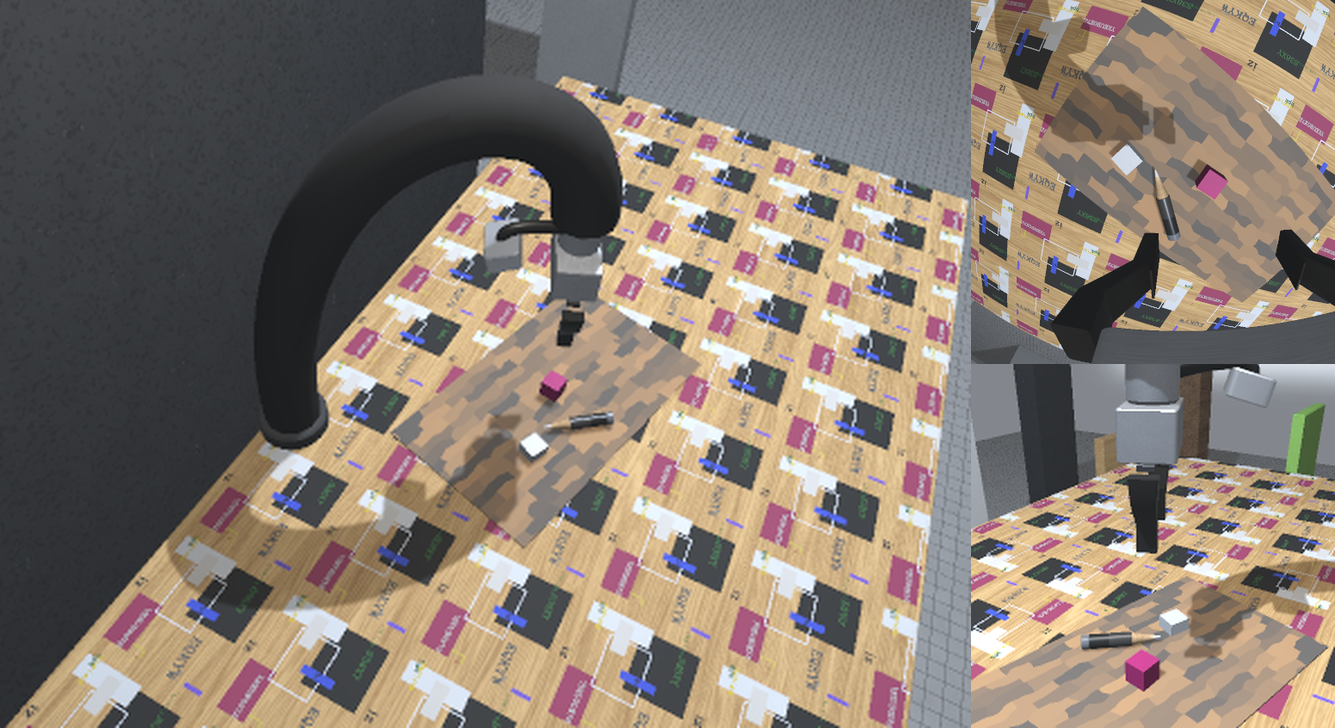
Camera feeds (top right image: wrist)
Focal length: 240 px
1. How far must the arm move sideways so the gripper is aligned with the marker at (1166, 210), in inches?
left by 1.6 inches
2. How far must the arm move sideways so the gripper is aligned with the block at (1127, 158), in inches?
left by 3.3 inches
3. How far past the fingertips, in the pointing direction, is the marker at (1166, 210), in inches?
about 5.9 inches
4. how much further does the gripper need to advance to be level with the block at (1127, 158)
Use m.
about 0.150 metres
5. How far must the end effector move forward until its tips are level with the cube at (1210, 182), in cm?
about 14.2 centimetres
